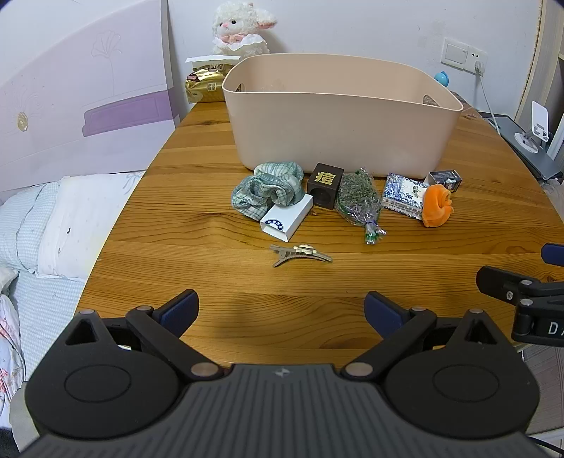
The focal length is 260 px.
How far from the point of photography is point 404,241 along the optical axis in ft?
0.864

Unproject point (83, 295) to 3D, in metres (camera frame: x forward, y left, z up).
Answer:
(0.228, 0.226, -0.075)

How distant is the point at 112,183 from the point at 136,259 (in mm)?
670

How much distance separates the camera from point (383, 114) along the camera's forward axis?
243 mm

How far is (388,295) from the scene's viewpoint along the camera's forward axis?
0.736 ft

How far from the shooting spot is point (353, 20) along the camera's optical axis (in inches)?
20.49

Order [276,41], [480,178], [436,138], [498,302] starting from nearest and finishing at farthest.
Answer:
[498,302]
[436,138]
[480,178]
[276,41]

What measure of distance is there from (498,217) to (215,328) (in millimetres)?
385

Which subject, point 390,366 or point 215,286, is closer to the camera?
point 390,366

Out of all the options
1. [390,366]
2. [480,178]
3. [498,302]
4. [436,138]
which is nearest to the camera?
[390,366]

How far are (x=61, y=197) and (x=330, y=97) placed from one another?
1036 millimetres

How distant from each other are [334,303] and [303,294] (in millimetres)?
29

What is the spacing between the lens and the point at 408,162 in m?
0.294

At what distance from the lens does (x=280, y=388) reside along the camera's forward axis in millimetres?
53

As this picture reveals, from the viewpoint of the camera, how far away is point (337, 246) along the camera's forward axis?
0.263 metres

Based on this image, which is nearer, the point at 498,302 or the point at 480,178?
the point at 498,302

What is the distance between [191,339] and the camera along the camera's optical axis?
0.668 feet

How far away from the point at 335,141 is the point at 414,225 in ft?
0.434

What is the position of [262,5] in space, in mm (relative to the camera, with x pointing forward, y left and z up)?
(503, 55, 588)

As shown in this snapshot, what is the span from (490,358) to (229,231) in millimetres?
261

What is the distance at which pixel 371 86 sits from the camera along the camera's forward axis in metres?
0.392

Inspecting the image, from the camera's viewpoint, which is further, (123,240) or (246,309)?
(123,240)

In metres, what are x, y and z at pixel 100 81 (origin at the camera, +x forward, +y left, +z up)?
(0.560, 0.554, 0.451)
